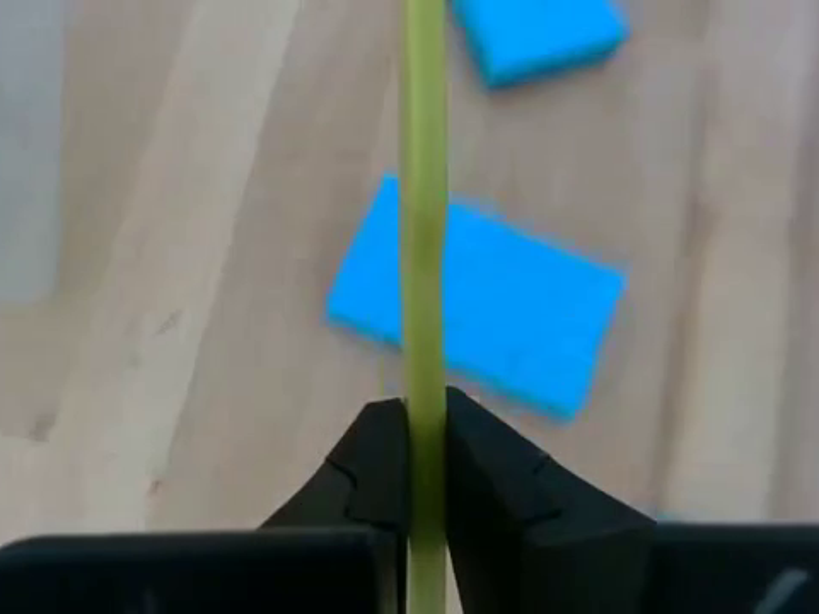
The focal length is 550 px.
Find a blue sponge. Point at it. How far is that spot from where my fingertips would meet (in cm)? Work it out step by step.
Where the fingertips would meet: at (412, 409), depth ≈ 11.0 cm
Blue sponge: at (533, 36), depth ≈ 23.1 cm
Forward = object depth − fingertip depth = 23.1 − 11.0 = 12.1 cm
Right of the fingertips ≈ 6.2 cm
Down from the fingertips ≈ -13.5 cm
Straight-line distance = √(forward² + right² + down²) = √(12.1² + 6.2² + (-13.5)²) = 19.2 cm
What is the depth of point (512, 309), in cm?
21.0
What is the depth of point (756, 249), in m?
0.232
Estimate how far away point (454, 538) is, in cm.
8.3
